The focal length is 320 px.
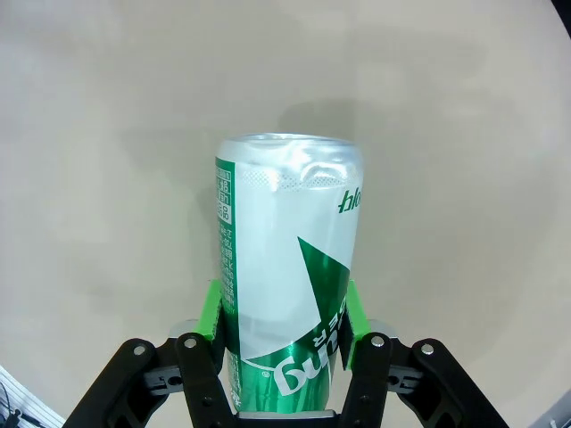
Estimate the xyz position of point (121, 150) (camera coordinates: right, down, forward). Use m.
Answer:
(-0.095, -0.040, 0.165)

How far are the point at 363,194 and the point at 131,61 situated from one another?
0.504 feet

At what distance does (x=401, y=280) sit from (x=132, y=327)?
7.44 inches

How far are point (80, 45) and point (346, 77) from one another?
15.7 centimetres

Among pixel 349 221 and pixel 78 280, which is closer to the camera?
pixel 349 221

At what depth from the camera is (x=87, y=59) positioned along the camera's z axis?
5.73 inches

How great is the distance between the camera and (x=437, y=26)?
0.153m

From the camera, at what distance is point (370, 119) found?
17.0 cm

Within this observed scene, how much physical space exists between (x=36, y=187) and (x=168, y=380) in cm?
16.3

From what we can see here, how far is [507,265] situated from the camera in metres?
0.208

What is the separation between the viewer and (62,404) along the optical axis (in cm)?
22.9

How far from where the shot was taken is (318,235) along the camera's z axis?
100 mm

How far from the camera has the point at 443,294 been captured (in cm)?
21.0

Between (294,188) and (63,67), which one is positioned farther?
(63,67)

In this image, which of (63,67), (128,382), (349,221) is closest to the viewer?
(128,382)

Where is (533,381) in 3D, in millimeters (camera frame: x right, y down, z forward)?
(294, 192, 268)

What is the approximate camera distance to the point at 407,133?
0.173m

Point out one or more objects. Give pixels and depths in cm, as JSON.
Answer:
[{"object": "green can", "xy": [285, 295], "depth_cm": 10.4}]
